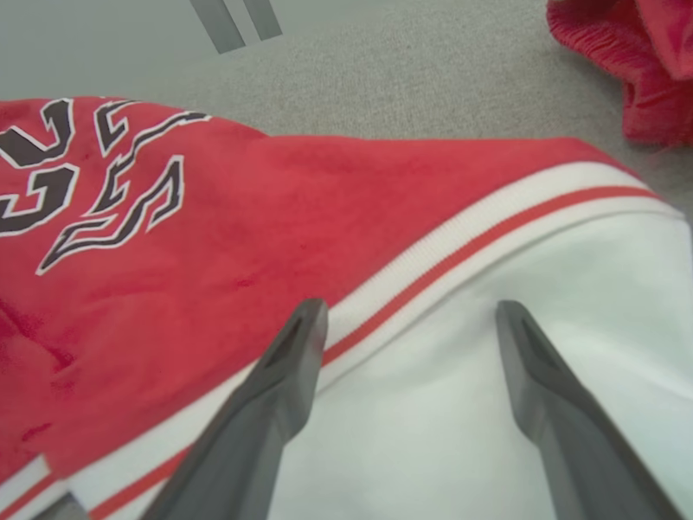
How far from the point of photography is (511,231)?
10.1cm

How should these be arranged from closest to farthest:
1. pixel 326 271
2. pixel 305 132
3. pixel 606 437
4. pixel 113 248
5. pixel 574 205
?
pixel 606 437, pixel 574 205, pixel 326 271, pixel 113 248, pixel 305 132

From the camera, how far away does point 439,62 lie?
20.0cm

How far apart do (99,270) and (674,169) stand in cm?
18.4

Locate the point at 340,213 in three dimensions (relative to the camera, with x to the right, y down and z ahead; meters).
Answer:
(-0.001, -0.013, 0.127)

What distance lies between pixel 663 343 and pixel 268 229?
107 mm

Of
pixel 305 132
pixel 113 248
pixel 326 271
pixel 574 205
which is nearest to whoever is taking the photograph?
pixel 574 205

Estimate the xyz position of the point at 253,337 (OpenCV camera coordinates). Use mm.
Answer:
(-24, 21, 116)

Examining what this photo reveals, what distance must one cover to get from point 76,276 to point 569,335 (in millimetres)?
154

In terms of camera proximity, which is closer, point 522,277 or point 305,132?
point 522,277

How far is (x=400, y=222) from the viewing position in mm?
117

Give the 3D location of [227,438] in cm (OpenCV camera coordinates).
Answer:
(-1.9, 2.9, 7.2)

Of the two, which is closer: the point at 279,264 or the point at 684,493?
the point at 684,493

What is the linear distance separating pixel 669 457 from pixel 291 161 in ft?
0.42

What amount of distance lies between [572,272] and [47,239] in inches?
7.32

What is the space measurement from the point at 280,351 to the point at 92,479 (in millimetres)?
56

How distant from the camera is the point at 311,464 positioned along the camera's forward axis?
99mm

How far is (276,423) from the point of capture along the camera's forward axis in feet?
0.26

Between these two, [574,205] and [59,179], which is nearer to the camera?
[574,205]

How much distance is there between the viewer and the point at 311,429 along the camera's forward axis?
10.3 centimetres

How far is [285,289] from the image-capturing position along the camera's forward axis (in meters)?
0.12

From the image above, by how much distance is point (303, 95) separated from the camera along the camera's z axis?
218 millimetres

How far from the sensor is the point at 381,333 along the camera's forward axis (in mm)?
107
